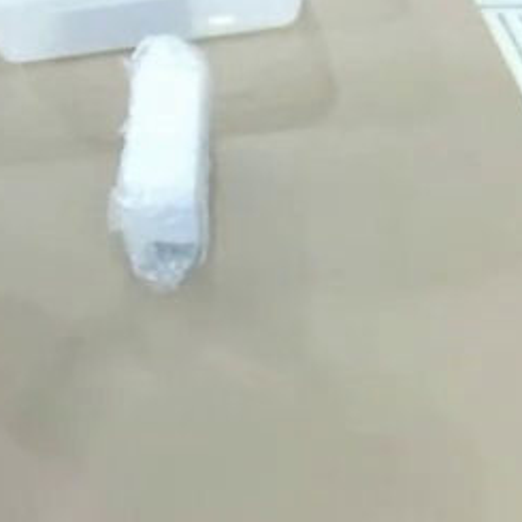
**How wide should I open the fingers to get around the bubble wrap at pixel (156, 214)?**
0.064 m.

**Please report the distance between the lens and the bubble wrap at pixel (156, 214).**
0.520 m.

